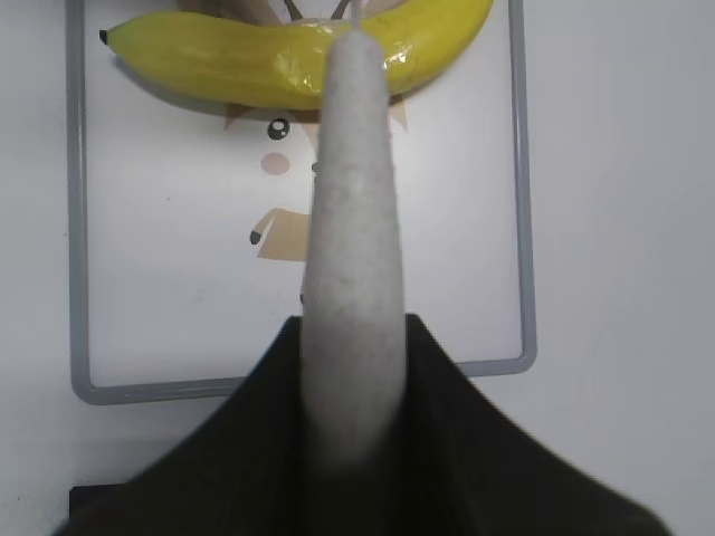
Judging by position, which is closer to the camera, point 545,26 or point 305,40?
point 305,40

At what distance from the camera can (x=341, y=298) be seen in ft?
0.31

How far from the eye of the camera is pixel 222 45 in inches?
9.03

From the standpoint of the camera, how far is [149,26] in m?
0.23

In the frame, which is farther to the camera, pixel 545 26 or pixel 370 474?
pixel 545 26

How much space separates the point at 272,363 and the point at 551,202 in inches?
8.60

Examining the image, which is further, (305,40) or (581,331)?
(581,331)

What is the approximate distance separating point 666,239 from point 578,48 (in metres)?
0.11

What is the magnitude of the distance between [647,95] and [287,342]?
0.866ft

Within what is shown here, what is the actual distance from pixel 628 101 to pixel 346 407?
0.867ft

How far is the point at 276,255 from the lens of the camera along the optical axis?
10.19 inches

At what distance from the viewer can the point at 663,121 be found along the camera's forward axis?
0.954ft

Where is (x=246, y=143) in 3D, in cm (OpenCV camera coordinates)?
(-5.3, -4.9, 25.9)

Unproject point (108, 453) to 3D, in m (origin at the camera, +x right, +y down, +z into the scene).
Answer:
(-0.114, 0.094, 0.251)

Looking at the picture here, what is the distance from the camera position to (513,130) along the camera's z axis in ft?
0.91

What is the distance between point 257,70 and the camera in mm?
232

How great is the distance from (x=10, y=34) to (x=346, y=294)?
0.24 meters

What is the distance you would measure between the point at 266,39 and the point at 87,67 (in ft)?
0.28

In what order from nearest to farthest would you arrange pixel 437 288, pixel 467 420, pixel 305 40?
pixel 467 420, pixel 305 40, pixel 437 288

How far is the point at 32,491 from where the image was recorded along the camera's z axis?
246mm

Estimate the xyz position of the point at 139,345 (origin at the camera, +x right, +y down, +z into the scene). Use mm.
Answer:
(-100, 44, 250)

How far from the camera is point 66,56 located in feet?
0.83

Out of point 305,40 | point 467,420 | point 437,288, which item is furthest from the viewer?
point 437,288
